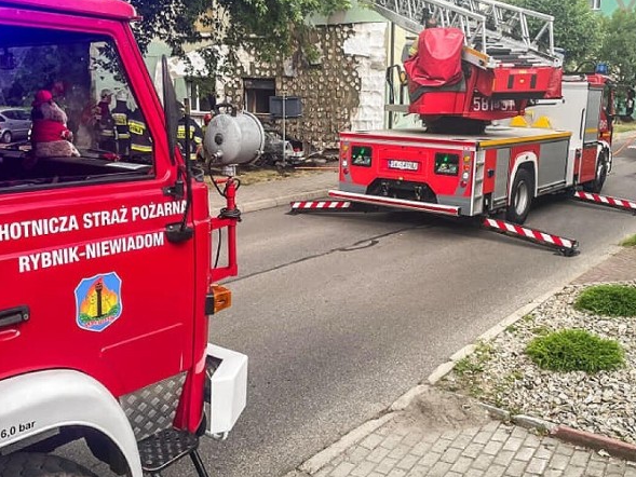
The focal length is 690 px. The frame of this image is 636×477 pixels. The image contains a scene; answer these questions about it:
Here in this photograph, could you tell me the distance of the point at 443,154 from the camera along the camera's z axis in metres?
10.4

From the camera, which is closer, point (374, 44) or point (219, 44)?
point (219, 44)

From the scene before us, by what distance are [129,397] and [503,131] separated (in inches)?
427

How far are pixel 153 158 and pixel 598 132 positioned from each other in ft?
44.9

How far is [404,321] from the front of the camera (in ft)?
22.7

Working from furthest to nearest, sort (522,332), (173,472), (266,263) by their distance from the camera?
1. (266,263)
2. (522,332)
3. (173,472)

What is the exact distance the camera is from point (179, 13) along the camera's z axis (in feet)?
36.1

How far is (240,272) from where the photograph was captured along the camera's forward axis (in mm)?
8546

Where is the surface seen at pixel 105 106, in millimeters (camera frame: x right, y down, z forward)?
(-921, -573, 2967)

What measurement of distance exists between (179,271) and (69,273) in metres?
0.58

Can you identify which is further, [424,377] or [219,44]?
[219,44]

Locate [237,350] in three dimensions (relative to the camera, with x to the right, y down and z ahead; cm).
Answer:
(-71, 98, 610)

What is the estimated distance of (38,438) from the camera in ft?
8.46

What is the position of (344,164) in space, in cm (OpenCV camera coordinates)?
(46, -125, 1159)

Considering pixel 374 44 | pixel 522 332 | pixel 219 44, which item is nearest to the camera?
pixel 522 332

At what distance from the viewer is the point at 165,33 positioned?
1212 cm

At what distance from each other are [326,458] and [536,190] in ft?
29.6

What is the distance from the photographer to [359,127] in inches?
825

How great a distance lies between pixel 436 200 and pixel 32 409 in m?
8.77

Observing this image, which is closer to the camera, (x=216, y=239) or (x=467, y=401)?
(x=467, y=401)

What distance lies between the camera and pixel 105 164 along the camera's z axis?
296 centimetres

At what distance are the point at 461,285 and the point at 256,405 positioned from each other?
390 cm

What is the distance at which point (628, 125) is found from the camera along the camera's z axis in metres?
42.3
